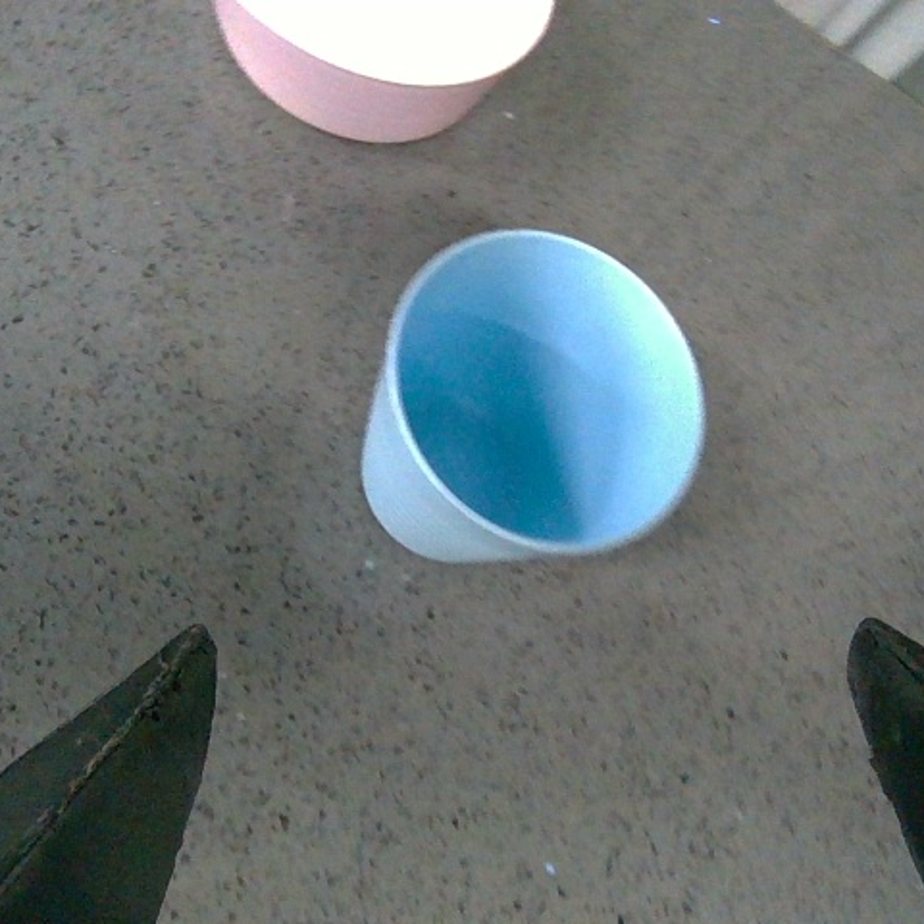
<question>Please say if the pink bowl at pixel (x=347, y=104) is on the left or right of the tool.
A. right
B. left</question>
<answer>B. left</answer>
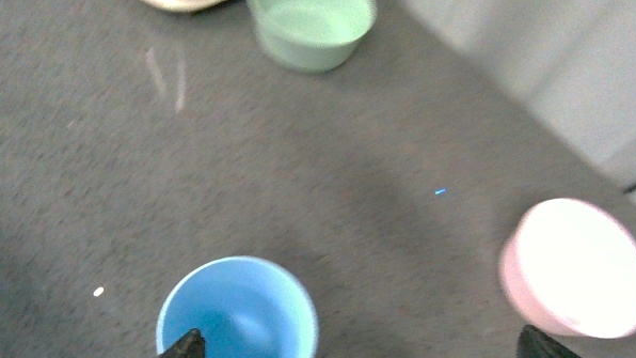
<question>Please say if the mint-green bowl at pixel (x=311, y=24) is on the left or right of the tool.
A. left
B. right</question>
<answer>A. left</answer>
